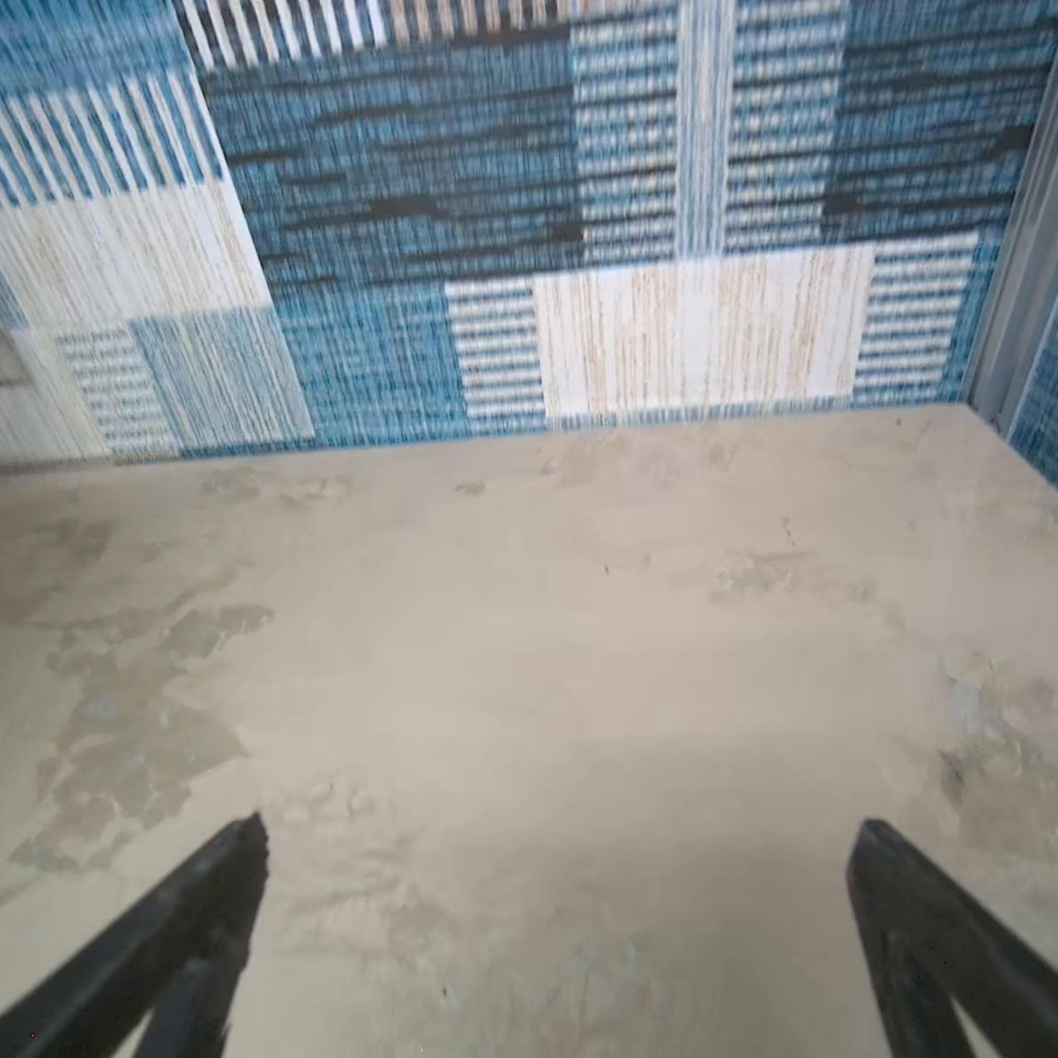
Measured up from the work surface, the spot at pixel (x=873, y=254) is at 3.8 inches.
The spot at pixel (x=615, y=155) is 6.8 inches above the work surface.
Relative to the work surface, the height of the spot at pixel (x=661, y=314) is 2.7 inches.
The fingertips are 5.2 inches off the work surface.
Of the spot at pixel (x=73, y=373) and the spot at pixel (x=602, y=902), the spot at pixel (x=73, y=373) is higher.
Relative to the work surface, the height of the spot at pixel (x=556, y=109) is 8.0 inches.
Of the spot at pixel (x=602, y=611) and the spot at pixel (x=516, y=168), the spot at pixel (x=602, y=611) is lower.
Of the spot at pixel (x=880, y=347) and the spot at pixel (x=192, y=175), the spot at pixel (x=880, y=347) is lower.
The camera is 8.9 inches above the work surface.
